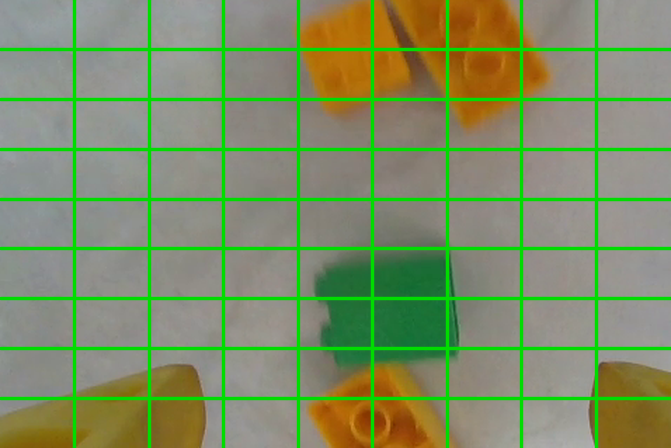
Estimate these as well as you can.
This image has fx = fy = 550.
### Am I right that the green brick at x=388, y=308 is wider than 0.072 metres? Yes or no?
No

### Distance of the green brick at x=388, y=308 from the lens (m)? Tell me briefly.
0.168 metres, roughly.

